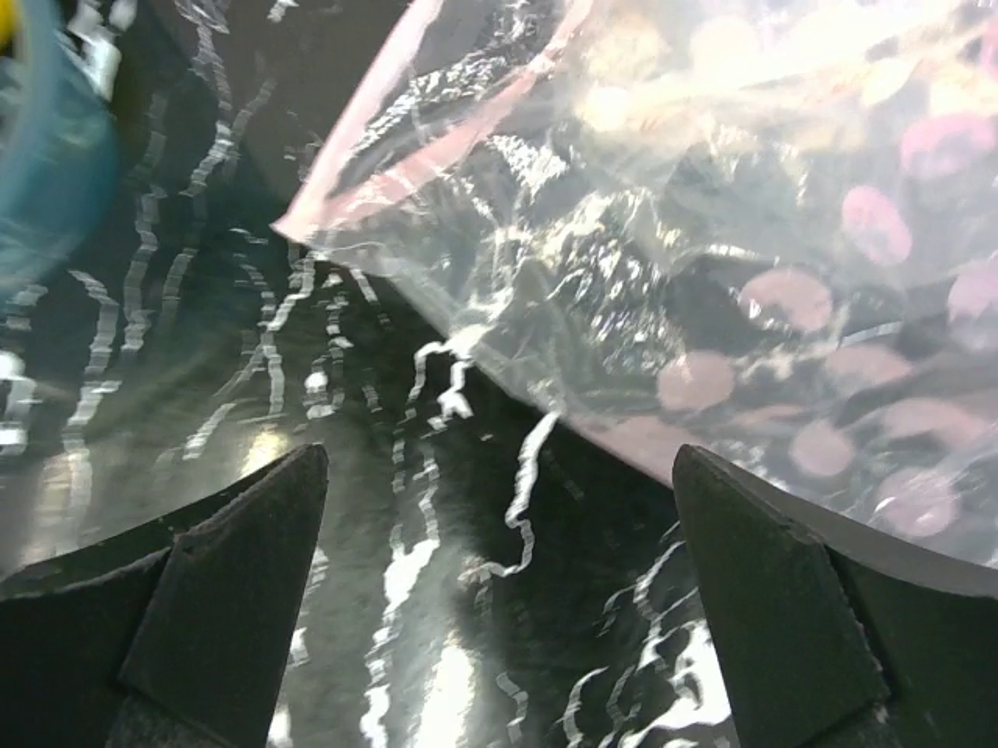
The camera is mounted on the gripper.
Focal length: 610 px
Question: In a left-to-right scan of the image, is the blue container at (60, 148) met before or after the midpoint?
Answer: Before

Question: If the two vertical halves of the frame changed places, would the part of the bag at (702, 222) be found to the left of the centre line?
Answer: Yes

